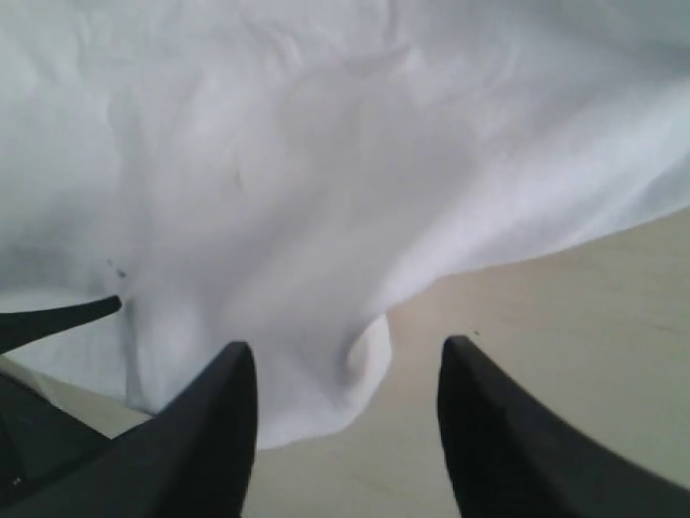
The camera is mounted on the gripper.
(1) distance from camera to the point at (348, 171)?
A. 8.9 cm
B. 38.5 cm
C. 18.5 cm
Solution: C
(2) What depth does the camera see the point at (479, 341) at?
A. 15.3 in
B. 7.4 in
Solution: B
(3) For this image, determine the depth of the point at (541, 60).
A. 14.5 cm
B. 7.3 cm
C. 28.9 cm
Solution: A
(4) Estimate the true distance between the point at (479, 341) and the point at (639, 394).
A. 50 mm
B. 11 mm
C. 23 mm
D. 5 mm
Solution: A
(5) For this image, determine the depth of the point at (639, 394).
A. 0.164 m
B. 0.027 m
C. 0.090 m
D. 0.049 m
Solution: A
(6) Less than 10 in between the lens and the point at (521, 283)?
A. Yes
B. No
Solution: A
